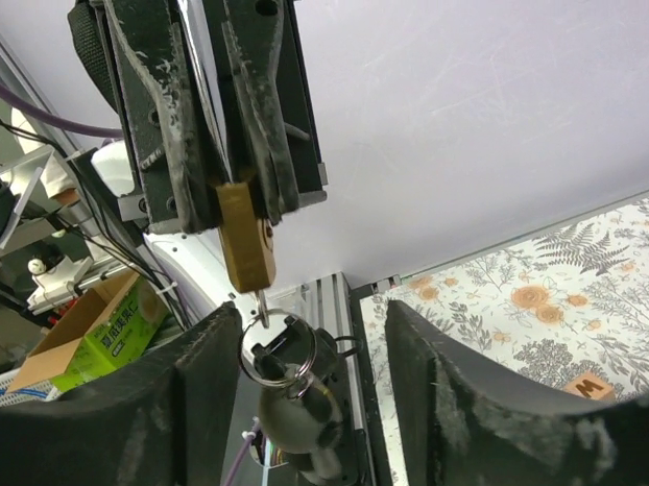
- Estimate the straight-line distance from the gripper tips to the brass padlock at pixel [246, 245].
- ~0.053 meters.
